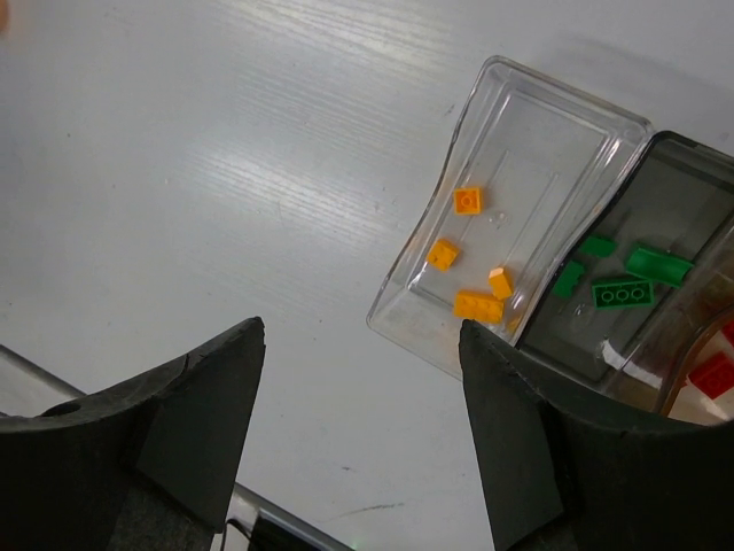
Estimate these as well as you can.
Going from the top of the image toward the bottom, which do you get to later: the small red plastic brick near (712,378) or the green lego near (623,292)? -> the small red plastic brick
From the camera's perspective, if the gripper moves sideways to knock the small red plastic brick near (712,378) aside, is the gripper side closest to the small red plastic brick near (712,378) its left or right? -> right
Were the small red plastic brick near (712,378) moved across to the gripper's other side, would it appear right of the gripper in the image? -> no
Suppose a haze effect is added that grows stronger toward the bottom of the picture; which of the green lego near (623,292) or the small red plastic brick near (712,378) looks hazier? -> the small red plastic brick
